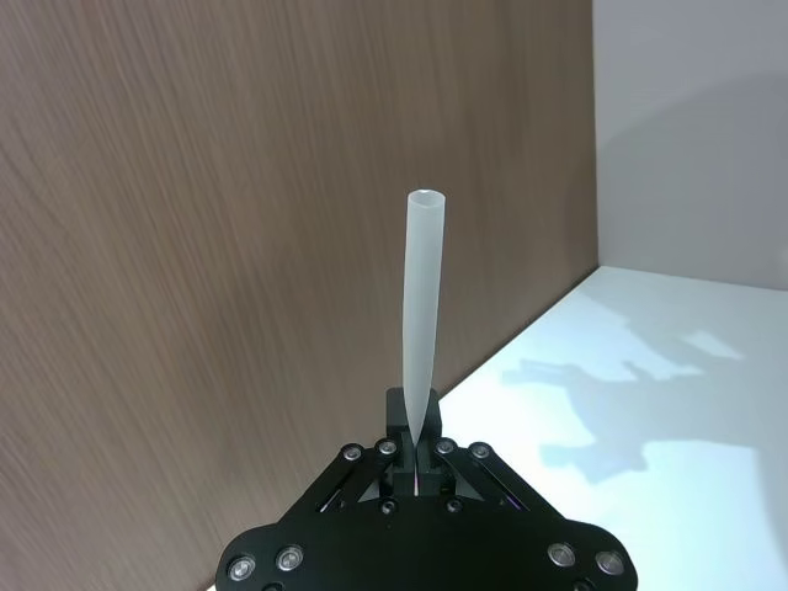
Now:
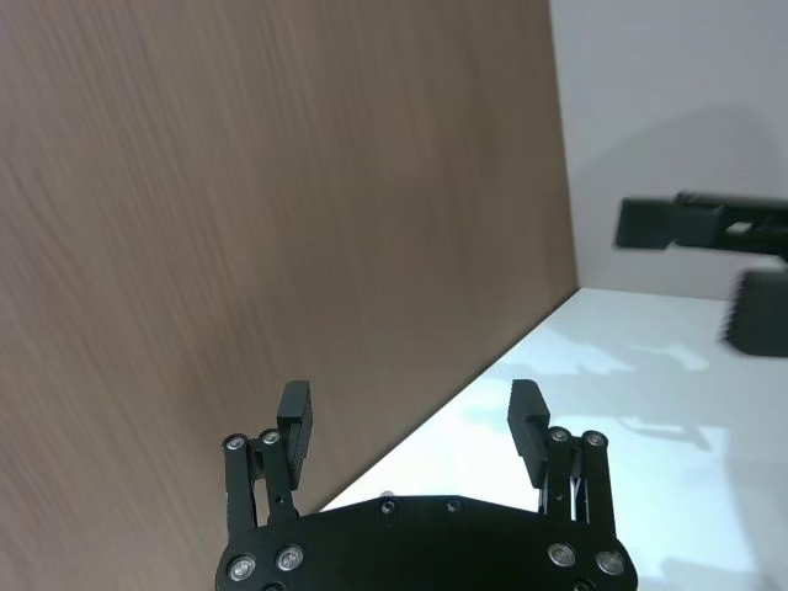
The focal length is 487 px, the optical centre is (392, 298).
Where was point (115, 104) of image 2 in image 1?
[106, 44]
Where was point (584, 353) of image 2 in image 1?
[603, 337]
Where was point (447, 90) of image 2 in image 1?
[477, 46]
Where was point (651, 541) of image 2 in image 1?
[678, 546]
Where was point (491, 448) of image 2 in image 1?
[507, 436]
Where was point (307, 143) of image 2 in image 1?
[323, 100]
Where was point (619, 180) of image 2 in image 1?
[652, 153]
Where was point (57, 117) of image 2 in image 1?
[38, 57]
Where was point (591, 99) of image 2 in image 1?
[629, 63]
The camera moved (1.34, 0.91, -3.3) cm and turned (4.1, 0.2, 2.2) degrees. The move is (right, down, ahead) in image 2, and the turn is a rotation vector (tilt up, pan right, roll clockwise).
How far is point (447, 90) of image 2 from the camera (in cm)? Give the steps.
In image 1: (477, 46)
Lens distortion: small
Corrected for the turn = (477, 46) rotated by (-4.1, -0.2, -2.2) degrees = (464, 86)
Parallax in x = 464 - 447 = 17 px
Pixels from centre = 464 - 392 = 72 px
Depth = (focal length * move right - pixels from centre * move ahead) / parallax = (487 * 1.34 - 72 * (-3.3)) / 17 = (652.58 - (-237.6)) / 17 = 890.18 / 17 = 52.4 cm
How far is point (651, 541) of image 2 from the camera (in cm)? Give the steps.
In image 1: (678, 546)
Lens distortion: small
Corrected for the turn = (678, 546) rotated by (-4.1, -0.2, -2.2) degrees = (697, 579)
Parallax in x = 697 - 651 = 46 px
Pixels from centre = 697 - 392 = 305 px
Depth = (focal length * move right - pixels from centre * move ahead) / parallax = (487 * 1.34 - 305 * (-3.3)) / 46 = (652.58 - (-1006.5)) / 46 = 1659.08 / 46 = 36.1 cm
